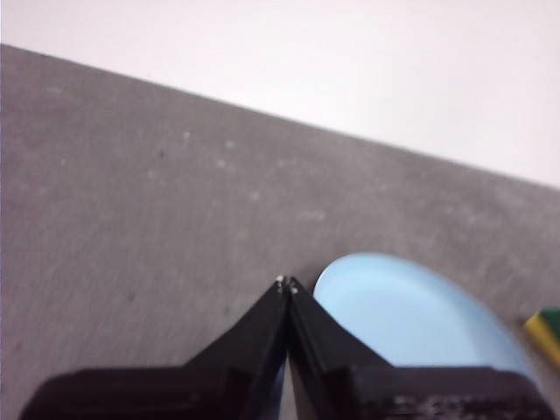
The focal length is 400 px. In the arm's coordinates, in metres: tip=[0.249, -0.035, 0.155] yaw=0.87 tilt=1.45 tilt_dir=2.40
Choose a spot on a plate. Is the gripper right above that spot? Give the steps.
Plate: pixel (410, 310)
Spot straight below the gripper: below the picture
Gap right in the picture ≈ 0.171 m
Gap up in the picture ≈ 0.197 m
Picture right, in the arm's axes = (cos(yaw), sin(yaw)) = (cos(0.87), sin(0.87)) = (0.645, 0.764)
Picture up, in the arm's axes = (-sin(yaw), cos(yaw)) = (-0.764, 0.645)
Move = gap right × picture right + gap up × picture up = 0.171 × (0.645, 0.764) + 0.197 × (-0.764, 0.645) = (-0.040, 0.258) m
Target = tip + move = (0.249, -0.035) + (-0.040, 0.258) = (0.209, 0.223) m
Distance to move = √((-0.040)² + 0.258²) = 0.261 m
Lined up (within 0.02 m)? 0.261 ≥ 0.02, so no
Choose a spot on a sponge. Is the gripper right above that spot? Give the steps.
Sponge: pixel (545, 331)
Spot straight below the gripper: below the picture
Gap right in the picture ≈ 0.315 m
Gap up in the picture ≈ 0.198 m
Picture right, in the arm's axes = (cos(yaw), sin(yaw)) = (cos(0.87), sin(0.87)) = (0.645, 0.764)
Picture up, in the arm's axes = (-sin(yaw), cos(yaw)) = (-0.764, 0.645)
Move = gap right × picture right + gap up × picture up = 0.315 × (0.645, 0.764) + 0.198 × (-0.764, 0.645) = (0.052, 0.368) m
Target = tip + move = (0.249, -0.035) + (0.052, 0.368) = (0.301, 0.333) m
Distance to move = √(0.052² + 0.368²) = 0.372 m
Lined up (within 0.02 m)? 0.372 ≥ 0.02, so no
